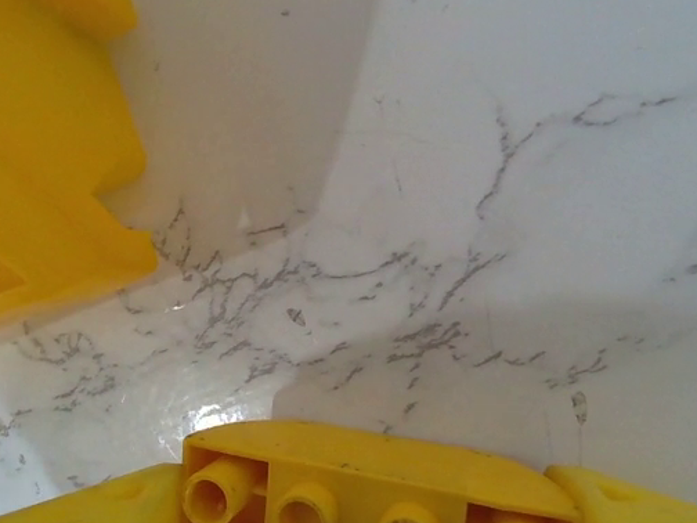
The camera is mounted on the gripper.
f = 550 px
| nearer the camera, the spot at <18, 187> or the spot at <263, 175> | spot at <18, 187> |
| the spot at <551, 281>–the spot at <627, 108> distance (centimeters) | 3.1 |
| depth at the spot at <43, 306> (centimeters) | 8.8 |
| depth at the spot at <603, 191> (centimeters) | 9.1 |
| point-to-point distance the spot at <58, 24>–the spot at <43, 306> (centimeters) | 4.8 |
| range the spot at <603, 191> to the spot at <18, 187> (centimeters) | 8.8 |
